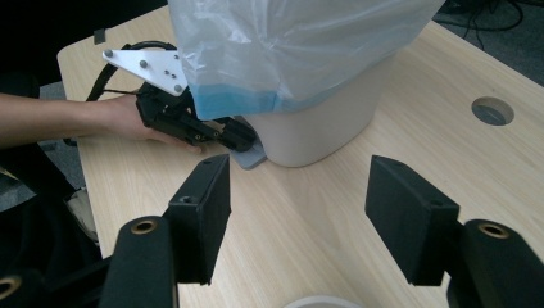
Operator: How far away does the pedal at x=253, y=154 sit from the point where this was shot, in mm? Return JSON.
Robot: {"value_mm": 361}
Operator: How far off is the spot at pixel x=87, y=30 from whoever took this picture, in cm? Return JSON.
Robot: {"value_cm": 115.2}
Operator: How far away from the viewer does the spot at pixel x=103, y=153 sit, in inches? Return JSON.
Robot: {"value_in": 15.8}
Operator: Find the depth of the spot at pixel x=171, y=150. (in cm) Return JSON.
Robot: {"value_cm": 39.1}
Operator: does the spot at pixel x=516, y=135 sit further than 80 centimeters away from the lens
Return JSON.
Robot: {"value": false}
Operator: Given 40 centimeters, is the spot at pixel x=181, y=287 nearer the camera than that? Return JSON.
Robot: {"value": true}
